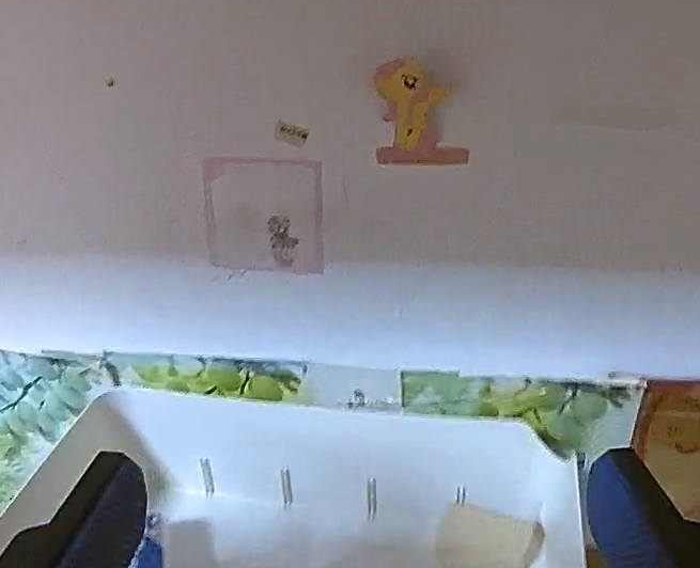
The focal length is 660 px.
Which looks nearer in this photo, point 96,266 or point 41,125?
point 41,125

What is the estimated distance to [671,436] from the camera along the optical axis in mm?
402

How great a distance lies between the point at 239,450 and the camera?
431 millimetres

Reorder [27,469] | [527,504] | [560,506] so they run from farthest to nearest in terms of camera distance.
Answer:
[27,469] → [527,504] → [560,506]

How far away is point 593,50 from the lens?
1.023 feet

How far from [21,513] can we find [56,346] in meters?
0.155

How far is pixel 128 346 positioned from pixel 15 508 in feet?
0.488

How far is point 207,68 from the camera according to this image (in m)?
0.354

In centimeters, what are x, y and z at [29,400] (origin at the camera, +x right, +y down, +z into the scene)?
(-26.3, 9.6, 49.1)

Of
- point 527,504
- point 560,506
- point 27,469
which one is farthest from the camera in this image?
point 27,469

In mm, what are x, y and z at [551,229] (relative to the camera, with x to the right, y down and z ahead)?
(113, -31, 358)

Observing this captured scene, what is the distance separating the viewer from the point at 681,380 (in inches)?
15.06

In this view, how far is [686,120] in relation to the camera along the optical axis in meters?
0.317

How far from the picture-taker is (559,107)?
0.329 meters

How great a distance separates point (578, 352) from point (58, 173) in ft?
1.150

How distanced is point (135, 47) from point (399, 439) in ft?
0.935

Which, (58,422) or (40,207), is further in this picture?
(58,422)

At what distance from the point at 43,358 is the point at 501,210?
1.136 ft

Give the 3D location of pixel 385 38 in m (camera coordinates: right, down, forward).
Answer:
(0.018, -0.129, 0.330)

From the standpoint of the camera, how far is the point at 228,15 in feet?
1.110

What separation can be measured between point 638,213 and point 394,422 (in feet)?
0.624

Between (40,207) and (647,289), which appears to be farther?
(40,207)

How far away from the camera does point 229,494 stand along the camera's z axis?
0.450 meters
